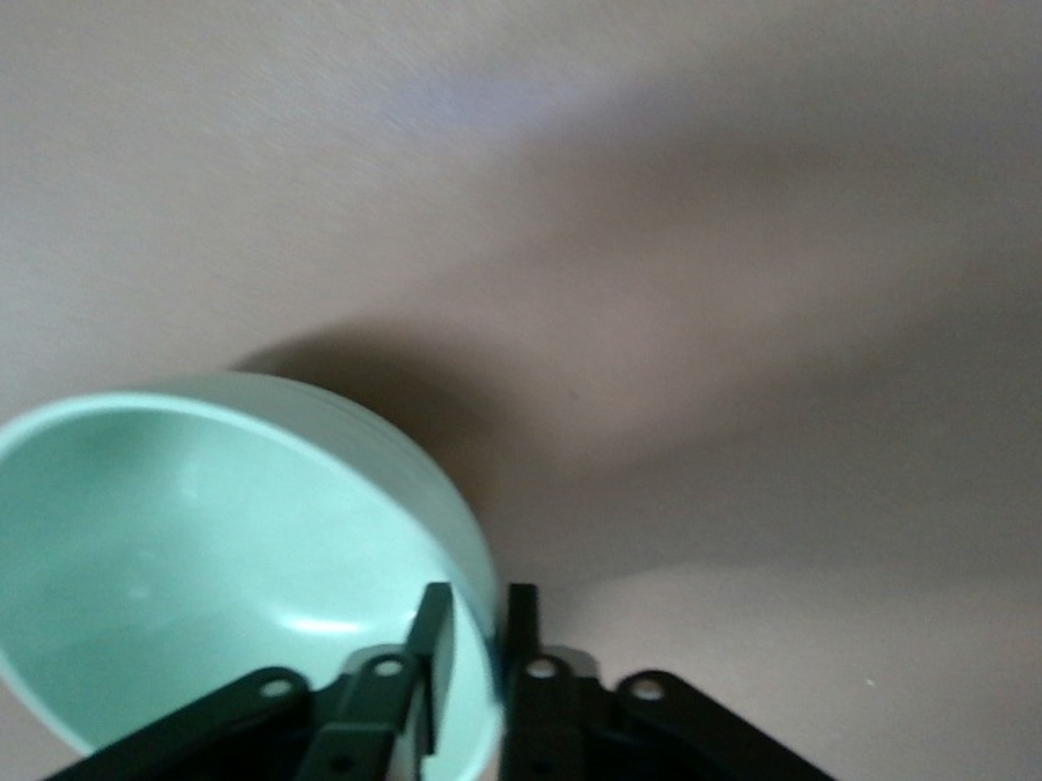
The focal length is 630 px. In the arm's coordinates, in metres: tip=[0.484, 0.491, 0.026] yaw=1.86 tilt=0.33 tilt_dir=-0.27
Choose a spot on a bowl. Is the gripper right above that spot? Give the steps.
Bowl: at (214, 554)
Spot straight below the gripper: (506, 549)
Offset right in the picture ~ -0.092 m
Offset up in the picture ~ -0.003 m
Picture right, in the arm's axes = (cos(yaw), sin(yaw)) = (cos(1.86), sin(1.86)) = (-0.285, 0.958)
Picture up, in the arm's axes = (-sin(yaw), cos(yaw)) = (-0.958, -0.285)
Move = offset right * picture right + offset up * picture up = -0.092 * (-0.285, 0.958) + (-0.003) * (-0.958, -0.285) = (0.029, -0.087) m
Goal = tip + move = (0.484, 0.491) + (0.029, -0.087) = (0.513, 0.404) m
Length of the move = sqrt(0.029**2 + (-0.087)**2) = 0.092 m
Lined up (within 0.02 m)? 0.092 >= 0.02, so no
